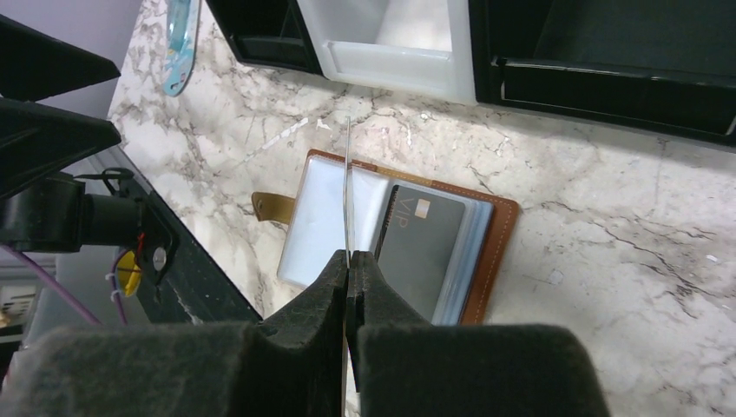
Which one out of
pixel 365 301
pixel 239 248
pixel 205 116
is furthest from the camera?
pixel 205 116

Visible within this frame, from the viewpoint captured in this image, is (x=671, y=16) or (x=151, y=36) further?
(x=151, y=36)

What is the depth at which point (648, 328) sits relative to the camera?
172 mm

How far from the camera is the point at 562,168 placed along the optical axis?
201 mm

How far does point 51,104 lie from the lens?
0.596 meters

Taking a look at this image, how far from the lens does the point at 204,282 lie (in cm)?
39.5

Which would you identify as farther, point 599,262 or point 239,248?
point 239,248

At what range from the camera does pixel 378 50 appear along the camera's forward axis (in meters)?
0.227

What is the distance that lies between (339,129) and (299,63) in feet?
0.189

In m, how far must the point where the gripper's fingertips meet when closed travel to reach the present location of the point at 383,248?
0.100

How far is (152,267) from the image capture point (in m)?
0.454

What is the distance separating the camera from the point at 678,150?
0.566ft

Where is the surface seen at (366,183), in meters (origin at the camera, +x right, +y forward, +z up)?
(-0.003, 0.261, 0.019)

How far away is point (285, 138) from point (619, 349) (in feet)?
0.944

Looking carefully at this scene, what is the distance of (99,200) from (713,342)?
552mm

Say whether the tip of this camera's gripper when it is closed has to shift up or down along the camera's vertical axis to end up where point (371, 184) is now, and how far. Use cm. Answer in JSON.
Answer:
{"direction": "up", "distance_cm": 3.6}

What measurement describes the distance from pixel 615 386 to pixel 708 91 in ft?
0.438

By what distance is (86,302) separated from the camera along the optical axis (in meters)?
0.568

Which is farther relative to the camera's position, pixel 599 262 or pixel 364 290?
pixel 599 262

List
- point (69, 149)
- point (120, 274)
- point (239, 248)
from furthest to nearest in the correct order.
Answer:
point (120, 274)
point (239, 248)
point (69, 149)

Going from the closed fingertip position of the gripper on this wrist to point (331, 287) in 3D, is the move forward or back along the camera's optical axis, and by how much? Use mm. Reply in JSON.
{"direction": "back", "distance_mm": 49}

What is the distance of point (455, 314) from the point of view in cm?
21.6

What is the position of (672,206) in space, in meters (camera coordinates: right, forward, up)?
(0.139, 0.172, 0.002)

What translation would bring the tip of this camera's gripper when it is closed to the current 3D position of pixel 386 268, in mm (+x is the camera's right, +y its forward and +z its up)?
(17, 95, -19)

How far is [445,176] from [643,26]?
125mm

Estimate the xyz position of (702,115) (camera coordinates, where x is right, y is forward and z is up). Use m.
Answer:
(0.126, 0.141, 0.036)

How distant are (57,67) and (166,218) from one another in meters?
0.223
